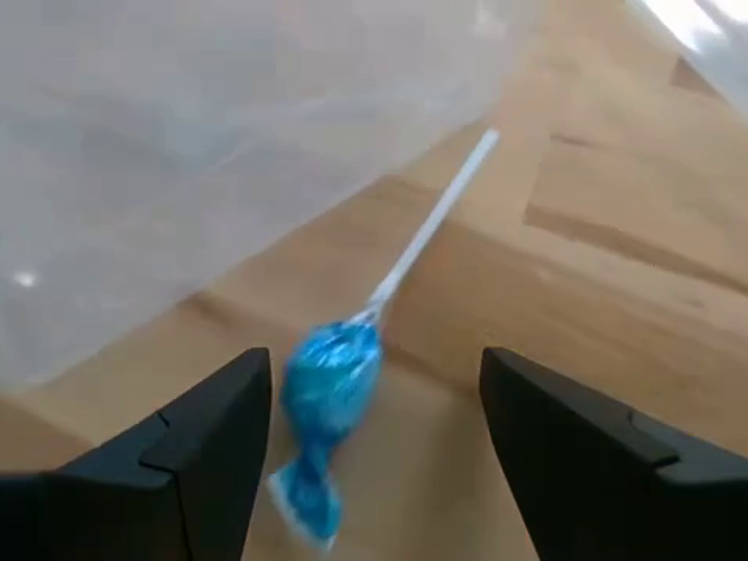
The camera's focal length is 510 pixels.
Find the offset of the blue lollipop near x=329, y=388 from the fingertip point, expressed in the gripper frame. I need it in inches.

left 0.5in, down 0.1in and back 0.2in

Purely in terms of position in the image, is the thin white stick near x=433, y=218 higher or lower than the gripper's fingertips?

higher

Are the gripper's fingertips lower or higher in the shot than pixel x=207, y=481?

higher

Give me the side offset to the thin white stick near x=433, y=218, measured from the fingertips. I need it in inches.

right 0.5in

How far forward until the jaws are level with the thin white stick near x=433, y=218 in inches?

1.1in

